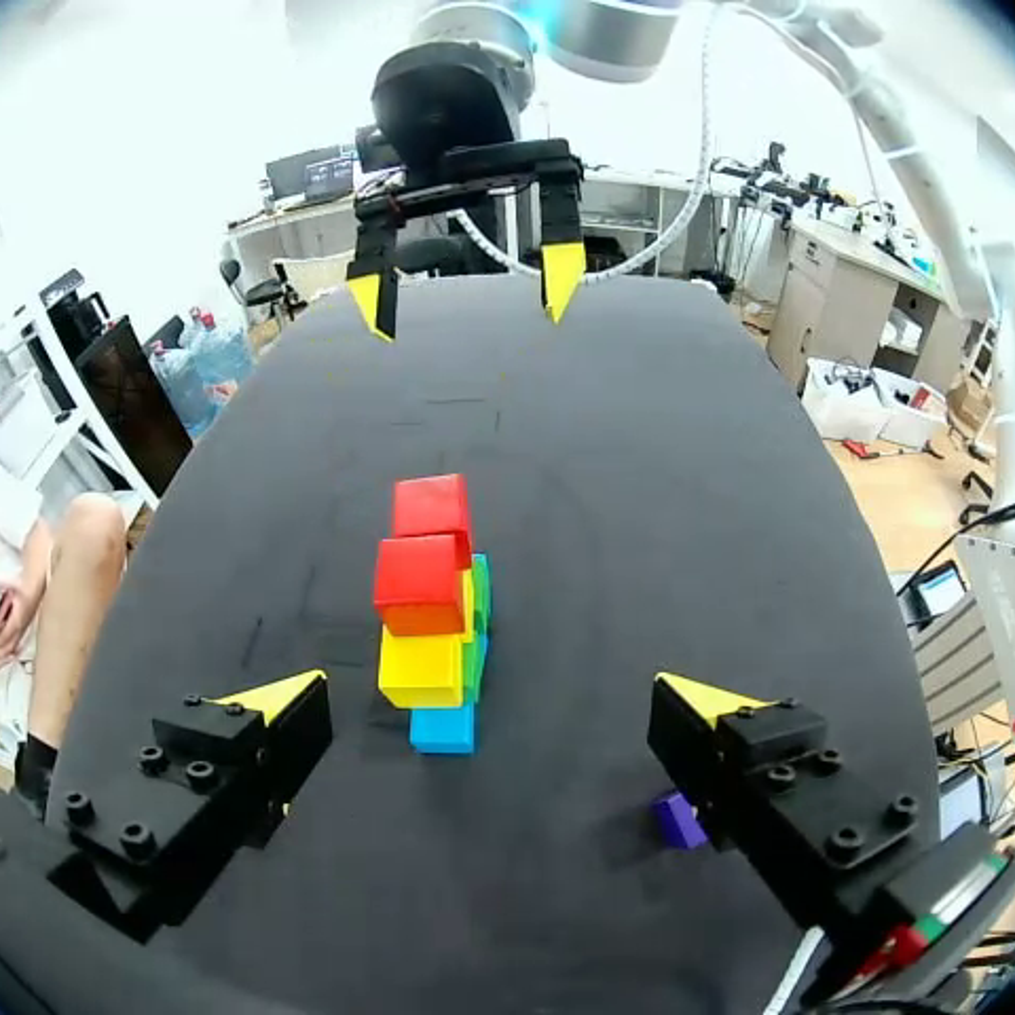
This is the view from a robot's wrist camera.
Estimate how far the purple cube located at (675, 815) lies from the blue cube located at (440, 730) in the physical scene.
12.6 cm

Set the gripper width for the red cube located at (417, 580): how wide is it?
3.3 cm

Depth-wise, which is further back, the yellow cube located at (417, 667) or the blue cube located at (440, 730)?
the blue cube

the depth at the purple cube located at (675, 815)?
16.6 cm

